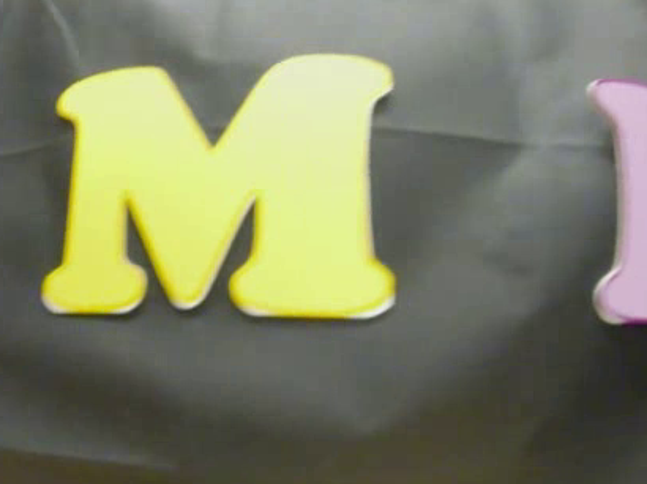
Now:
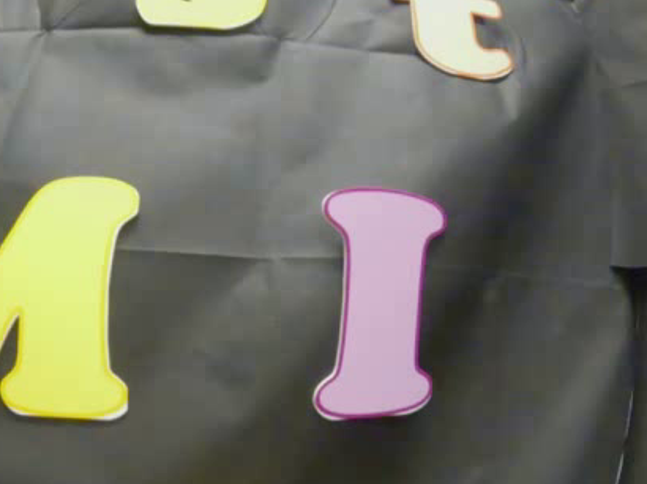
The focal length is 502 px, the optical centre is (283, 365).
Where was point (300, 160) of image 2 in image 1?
[542, 54]
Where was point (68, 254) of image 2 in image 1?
[317, 129]
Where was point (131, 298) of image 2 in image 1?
[390, 182]
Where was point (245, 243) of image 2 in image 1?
[508, 128]
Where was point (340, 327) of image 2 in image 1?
[619, 218]
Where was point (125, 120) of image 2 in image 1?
[351, 8]
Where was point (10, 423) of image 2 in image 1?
[240, 327]
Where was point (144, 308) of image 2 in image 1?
[404, 193]
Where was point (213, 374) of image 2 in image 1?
[492, 266]
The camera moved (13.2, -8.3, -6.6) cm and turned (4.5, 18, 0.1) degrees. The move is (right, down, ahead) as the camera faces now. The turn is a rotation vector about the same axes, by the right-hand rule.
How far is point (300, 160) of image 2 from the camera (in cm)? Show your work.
In image 1: (542, 54)
Lens distortion: too large to triangulate
Depth: about 59.7 cm
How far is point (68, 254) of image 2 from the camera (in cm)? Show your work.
In image 1: (317, 129)
Lens distortion: too large to triangulate
Depth: about 52.5 cm
